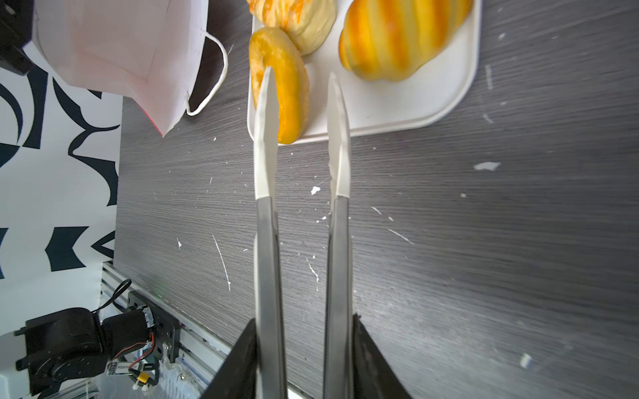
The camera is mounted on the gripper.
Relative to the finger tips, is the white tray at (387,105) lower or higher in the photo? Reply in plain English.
In the photo, the white tray at (387,105) appears higher than the finger tips.
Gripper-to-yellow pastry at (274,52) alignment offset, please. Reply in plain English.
You point straight at the yellow pastry at (274,52) after moving 0.023 meters left and 0.107 meters up.
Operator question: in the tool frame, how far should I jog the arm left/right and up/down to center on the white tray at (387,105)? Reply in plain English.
The in-plane displacement from the gripper axis to the white tray at (387,105) amounts to 0.071 meters right and 0.070 meters up.
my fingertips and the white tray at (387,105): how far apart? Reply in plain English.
Straight-line range from the fingertips to the white tray: 0.172 meters.
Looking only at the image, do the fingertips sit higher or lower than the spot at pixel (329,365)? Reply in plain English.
The fingertips are higher in the image.
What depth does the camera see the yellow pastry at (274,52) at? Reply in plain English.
In this image, the depth of the yellow pastry at (274,52) is roughly 0.183 meters.
